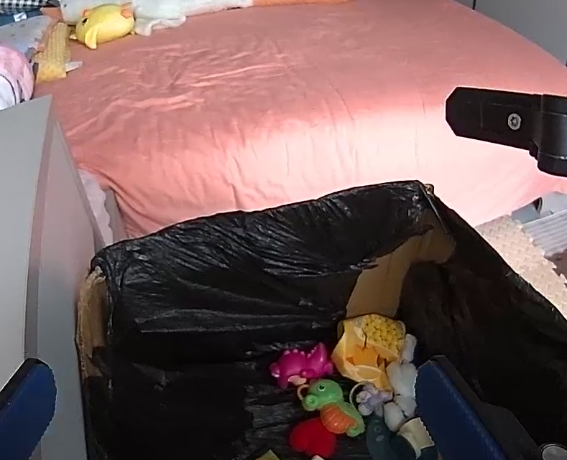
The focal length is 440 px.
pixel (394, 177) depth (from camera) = 0.999 m
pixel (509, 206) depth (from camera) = 1.248 m
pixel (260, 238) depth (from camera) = 0.382 m
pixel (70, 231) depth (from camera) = 0.362 m
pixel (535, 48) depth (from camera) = 1.260 m
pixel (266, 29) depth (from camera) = 1.301 m
